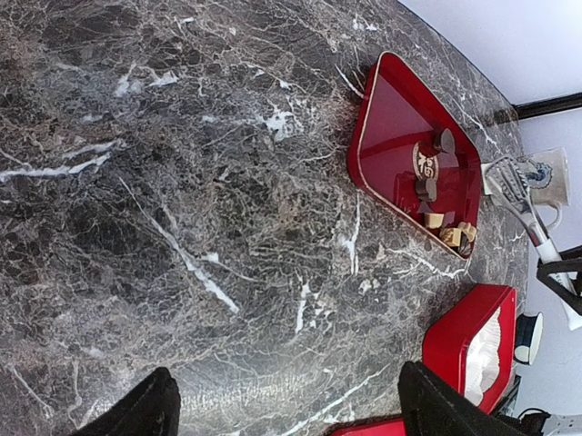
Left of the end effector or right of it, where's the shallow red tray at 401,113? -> right
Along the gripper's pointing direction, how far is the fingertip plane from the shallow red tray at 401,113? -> 27.2 cm
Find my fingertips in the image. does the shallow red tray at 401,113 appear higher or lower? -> higher
